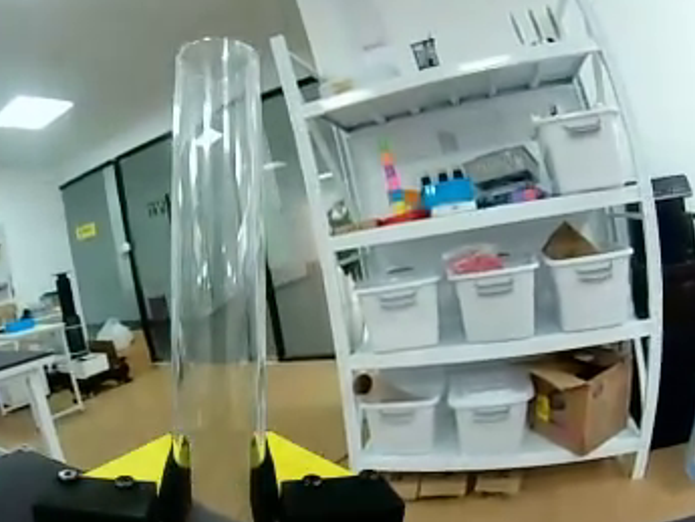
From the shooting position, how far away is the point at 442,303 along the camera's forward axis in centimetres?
154.4

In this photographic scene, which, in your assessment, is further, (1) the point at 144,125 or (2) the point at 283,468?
(1) the point at 144,125

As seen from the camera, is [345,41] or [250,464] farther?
[345,41]

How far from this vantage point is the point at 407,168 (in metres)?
1.827

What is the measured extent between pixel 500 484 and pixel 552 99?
148.3 cm

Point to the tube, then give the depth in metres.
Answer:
(214, 361), 0.080 metres

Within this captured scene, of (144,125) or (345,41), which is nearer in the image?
(345,41)

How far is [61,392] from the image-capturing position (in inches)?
120.64

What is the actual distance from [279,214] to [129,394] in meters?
1.938

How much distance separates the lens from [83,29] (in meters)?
2.083

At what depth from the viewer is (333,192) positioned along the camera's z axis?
1.799 meters

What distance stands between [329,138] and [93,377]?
299.9 centimetres

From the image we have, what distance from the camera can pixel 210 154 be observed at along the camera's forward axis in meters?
0.087

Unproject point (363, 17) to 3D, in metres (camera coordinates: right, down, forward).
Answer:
(0.139, -1.109, 1.738)

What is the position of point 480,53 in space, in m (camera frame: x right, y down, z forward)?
(0.627, -0.883, 1.642)

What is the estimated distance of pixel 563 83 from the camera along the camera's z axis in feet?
5.018

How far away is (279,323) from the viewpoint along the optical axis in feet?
11.697

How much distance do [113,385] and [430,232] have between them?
3.238m
